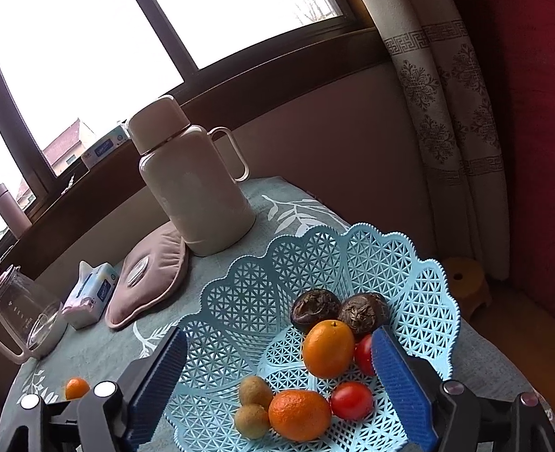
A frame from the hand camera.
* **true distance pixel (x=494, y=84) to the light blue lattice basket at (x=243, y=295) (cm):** 86
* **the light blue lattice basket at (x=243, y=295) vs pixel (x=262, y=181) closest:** light blue lattice basket at (x=243, y=295)
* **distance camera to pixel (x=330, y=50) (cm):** 65
